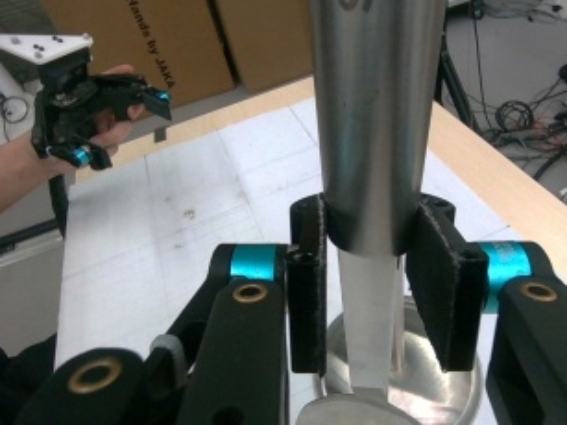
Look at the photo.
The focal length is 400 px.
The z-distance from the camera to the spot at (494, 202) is 45.8 cm.
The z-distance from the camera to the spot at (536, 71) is 173.1 cm.
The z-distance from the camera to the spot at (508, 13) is 214.3 cm.
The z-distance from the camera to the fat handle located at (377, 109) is 7.6 cm.
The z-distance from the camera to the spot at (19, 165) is 51.8 cm.
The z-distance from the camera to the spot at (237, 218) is 53.2 cm.
